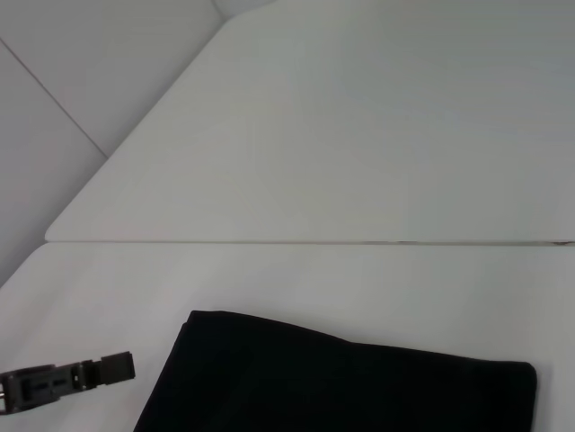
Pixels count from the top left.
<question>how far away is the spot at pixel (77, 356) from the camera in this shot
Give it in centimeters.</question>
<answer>Roughly 53 centimeters from the viewpoint.</answer>
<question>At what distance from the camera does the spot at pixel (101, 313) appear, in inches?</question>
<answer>22 inches.</answer>
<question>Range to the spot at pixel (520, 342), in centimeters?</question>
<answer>Around 32 centimeters.</answer>
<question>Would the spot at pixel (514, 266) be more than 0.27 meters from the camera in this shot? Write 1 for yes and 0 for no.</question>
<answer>1</answer>
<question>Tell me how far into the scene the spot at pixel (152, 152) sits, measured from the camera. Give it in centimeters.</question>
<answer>Approximately 81 centimeters.</answer>
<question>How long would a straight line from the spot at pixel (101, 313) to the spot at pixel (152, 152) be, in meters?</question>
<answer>0.32 meters or so.</answer>
